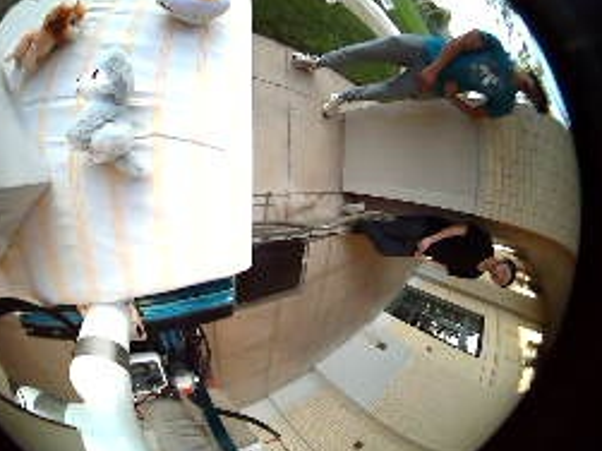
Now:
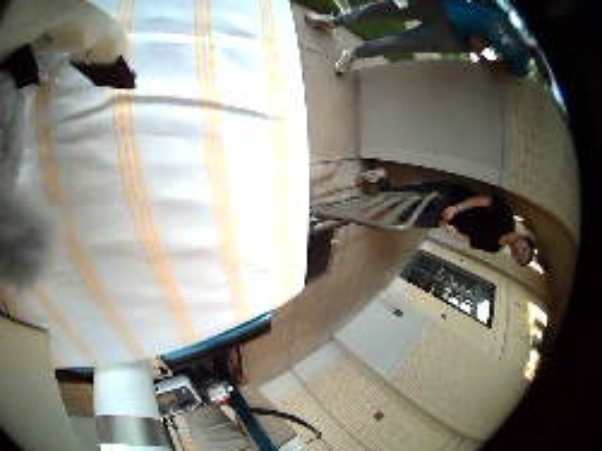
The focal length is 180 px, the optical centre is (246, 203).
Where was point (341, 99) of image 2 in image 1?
[327, 139]
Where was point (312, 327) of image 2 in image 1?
[291, 355]
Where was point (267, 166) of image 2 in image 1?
[224, 177]
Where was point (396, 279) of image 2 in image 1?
[381, 314]
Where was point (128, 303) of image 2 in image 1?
[134, 243]
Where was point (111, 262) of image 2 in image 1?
[133, 214]
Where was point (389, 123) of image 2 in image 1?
[369, 161]
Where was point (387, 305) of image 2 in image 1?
[370, 339]
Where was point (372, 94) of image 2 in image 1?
[355, 134]
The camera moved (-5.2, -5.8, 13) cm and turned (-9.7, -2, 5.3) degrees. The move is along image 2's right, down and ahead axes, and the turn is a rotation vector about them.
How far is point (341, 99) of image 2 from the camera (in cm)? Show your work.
In image 1: (327, 139)
Lens distortion: too large to triangulate
Estimated depth ≈ 114.5 cm
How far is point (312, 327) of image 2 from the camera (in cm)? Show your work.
In image 1: (291, 355)
Lens distortion: too large to triangulate
Estimated depth ≈ 191.2 cm
